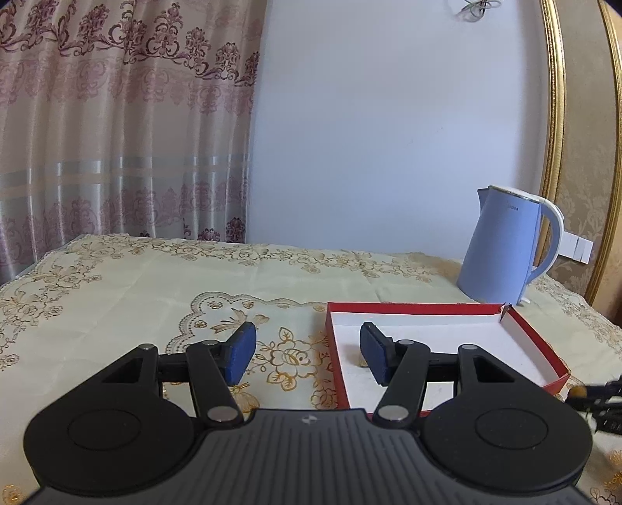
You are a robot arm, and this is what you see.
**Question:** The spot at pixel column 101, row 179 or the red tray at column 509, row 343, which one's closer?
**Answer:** the red tray at column 509, row 343

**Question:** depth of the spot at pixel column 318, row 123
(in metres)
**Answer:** 1.130 metres

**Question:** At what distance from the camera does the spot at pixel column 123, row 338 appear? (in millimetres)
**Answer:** 298 millimetres

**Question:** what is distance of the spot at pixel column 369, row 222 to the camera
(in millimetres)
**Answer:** 1186 millimetres

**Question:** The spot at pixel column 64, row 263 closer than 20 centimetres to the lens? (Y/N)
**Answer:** N

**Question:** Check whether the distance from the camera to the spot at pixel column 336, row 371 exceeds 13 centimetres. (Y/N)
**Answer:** Y

